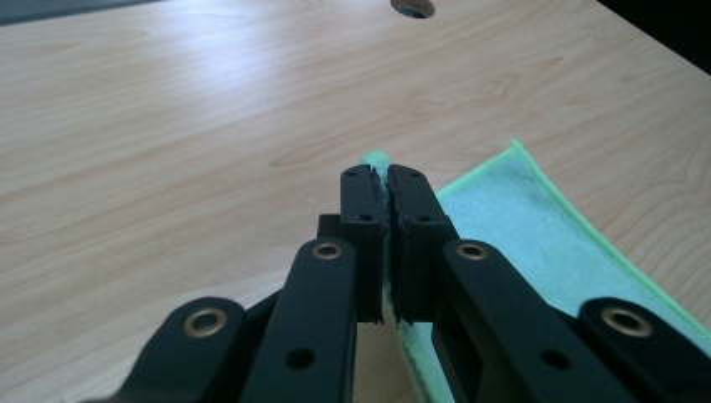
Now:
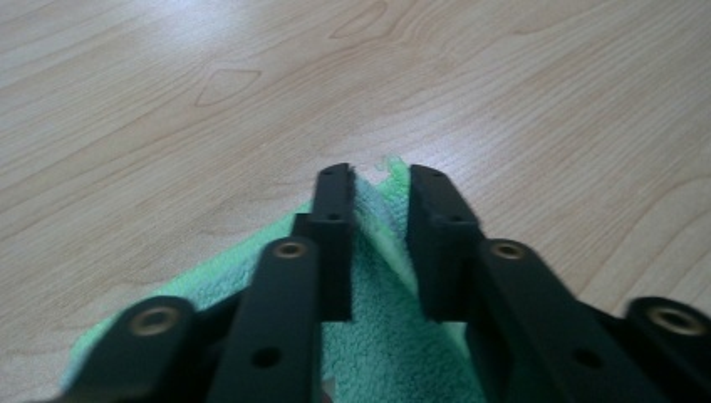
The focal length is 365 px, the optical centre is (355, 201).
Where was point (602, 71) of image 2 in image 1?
[614, 127]
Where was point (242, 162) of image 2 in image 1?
[442, 142]
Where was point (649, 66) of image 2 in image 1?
[639, 128]
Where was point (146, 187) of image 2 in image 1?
[398, 146]
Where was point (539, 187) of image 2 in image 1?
[587, 174]
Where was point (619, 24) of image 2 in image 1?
[621, 107]
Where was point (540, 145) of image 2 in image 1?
[586, 156]
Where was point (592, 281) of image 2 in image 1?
[618, 218]
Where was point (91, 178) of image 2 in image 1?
[371, 139]
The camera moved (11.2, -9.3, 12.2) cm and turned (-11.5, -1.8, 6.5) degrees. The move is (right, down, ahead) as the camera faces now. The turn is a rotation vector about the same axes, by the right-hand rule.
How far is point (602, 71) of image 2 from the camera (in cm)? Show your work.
Same point in image 1: (614, 127)
Lens distortion: small
Corrected for the turn = (614, 127) rotated by (11.5, 1.8, -6.5) degrees = (636, 10)
Parallax in y = 10 - 71 = -61 px
Pixels from centre = 10 - 201 = -191 px
Depth = (focal length * move down - pixels from centre * move ahead) / parallax = (365 * (-9.3) - (-191) * 12.2) / (-61) = (-3394.5 - (-2330.2)) / (-61) = -1064.3 / (-61) = 17.4 cm
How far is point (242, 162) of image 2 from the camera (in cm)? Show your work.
Same point in image 1: (442, 142)
Lens distortion: small
Corrected for the turn = (442, 142) rotated by (11.5, 1.8, -6.5) degrees = (448, 51)
Parallax in x = 448 - 242 = 206 px
Pixels from centre = 448 - 355 = 93 px
Depth = (focal length * move right - pixels from centre * move ahead) / parallax = (365 * 11.2 - 93 * 12.2) / 206 = (4088 - 1134.6) / 206 = 2953.4 / 206 = 14.3 cm
